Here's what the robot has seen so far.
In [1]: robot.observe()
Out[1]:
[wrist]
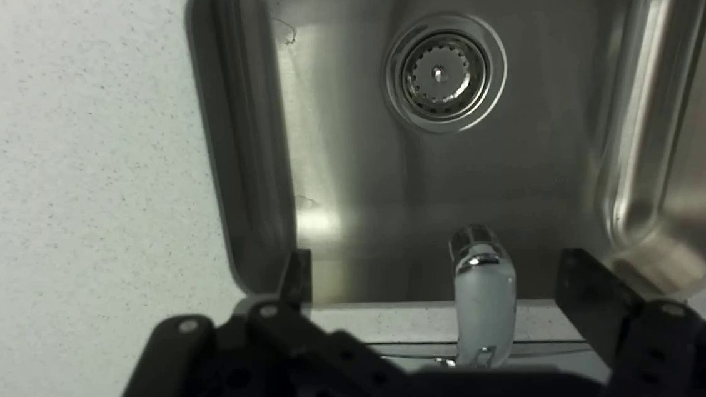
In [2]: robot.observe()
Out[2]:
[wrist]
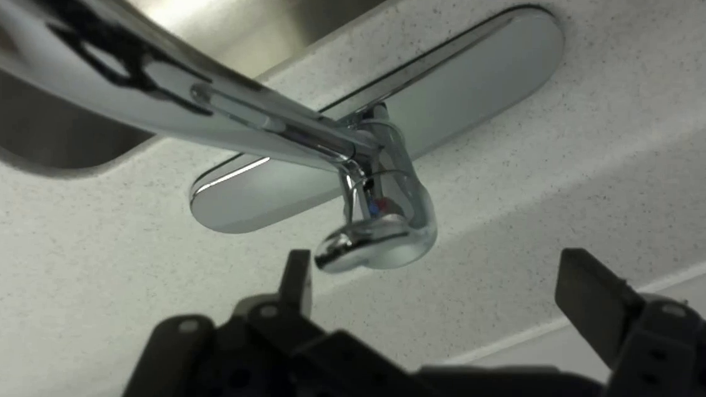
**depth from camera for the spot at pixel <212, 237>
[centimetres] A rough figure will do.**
34

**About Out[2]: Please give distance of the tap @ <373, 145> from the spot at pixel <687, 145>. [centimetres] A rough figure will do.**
26

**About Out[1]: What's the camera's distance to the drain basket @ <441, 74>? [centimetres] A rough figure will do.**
46

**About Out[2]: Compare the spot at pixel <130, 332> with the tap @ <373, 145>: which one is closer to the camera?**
tap @ <373, 145>

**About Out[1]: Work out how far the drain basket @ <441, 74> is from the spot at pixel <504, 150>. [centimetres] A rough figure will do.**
10

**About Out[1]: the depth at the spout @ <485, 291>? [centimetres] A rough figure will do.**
19

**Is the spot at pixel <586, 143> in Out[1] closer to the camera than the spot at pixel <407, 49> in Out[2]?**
no

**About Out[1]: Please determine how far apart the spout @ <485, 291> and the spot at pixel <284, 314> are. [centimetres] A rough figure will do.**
11

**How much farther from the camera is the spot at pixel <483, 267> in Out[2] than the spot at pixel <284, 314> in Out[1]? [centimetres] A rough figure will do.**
25

